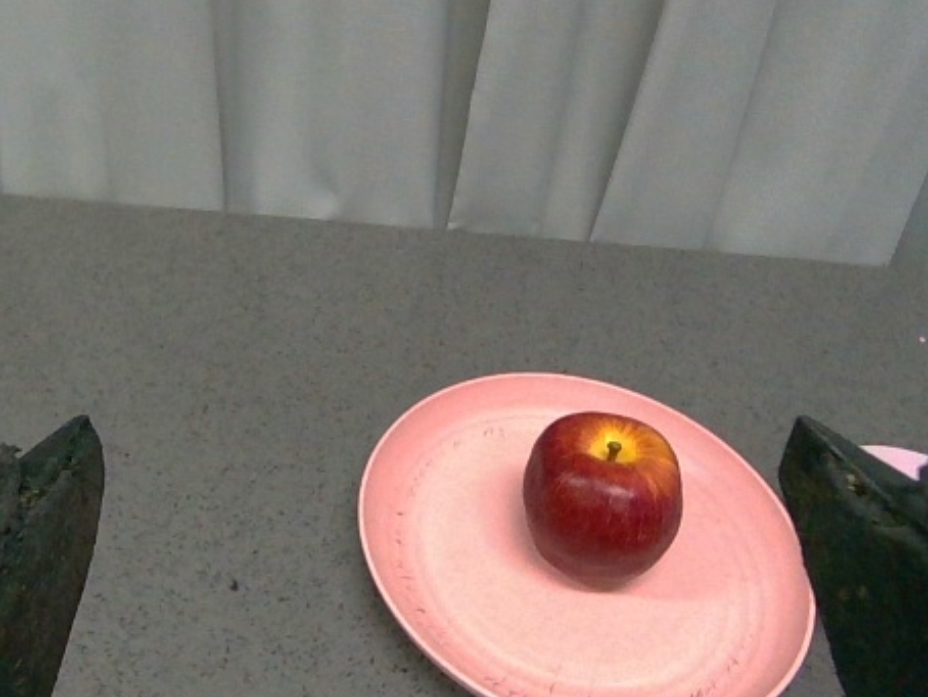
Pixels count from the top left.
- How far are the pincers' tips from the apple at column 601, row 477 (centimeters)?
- 30.7cm
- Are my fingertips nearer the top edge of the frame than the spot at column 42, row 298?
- no
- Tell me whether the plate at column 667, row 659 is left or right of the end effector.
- right
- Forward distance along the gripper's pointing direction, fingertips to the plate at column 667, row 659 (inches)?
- 6.6in
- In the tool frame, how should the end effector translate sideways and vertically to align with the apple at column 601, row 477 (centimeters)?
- right 10.4cm; down 19.9cm
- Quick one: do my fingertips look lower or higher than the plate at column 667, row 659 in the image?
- higher
